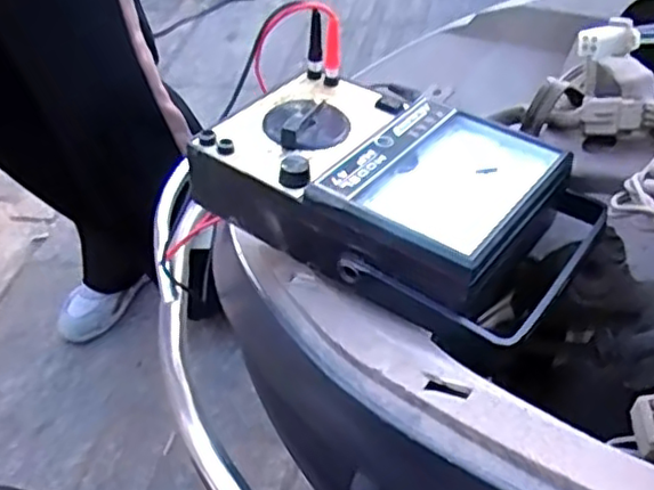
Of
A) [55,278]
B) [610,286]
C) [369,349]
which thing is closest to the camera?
[369,349]

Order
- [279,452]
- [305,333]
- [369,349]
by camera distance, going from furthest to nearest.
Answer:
[279,452] → [305,333] → [369,349]

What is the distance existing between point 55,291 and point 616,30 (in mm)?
1186

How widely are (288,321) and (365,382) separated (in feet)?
0.249

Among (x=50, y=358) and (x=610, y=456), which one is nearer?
(x=610, y=456)

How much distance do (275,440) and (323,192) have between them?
0.779 meters

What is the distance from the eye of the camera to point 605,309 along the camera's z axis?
1.301ft

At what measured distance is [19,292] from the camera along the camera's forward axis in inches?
52.65

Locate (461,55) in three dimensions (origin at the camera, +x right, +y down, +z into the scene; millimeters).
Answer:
(101, -141, 548)

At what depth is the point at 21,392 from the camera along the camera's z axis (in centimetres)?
116.9

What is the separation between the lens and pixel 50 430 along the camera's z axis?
112.7 centimetres

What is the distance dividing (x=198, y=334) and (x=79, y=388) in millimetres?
208

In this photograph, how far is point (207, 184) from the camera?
367 mm

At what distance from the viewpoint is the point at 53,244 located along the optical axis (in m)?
1.428

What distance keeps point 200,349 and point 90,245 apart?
24.2 cm

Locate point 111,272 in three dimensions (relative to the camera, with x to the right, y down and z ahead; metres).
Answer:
(-0.355, 0.047, 1.202)

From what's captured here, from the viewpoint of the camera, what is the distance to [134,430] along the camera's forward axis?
3.525 feet

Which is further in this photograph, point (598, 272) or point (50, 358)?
point (50, 358)

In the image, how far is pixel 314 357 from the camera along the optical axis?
342 millimetres

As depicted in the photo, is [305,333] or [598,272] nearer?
[305,333]

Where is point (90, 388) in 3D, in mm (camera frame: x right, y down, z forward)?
(-378, 230, 1158)

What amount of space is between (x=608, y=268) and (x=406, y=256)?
0.155 metres

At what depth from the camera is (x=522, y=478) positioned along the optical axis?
0.232m
